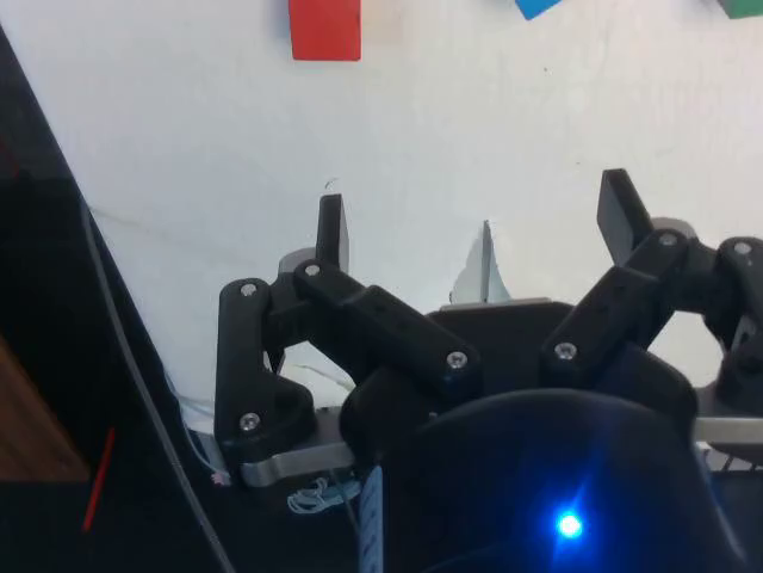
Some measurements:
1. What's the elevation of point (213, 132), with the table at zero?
0.0 centimeters
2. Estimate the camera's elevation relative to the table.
53.4 centimeters
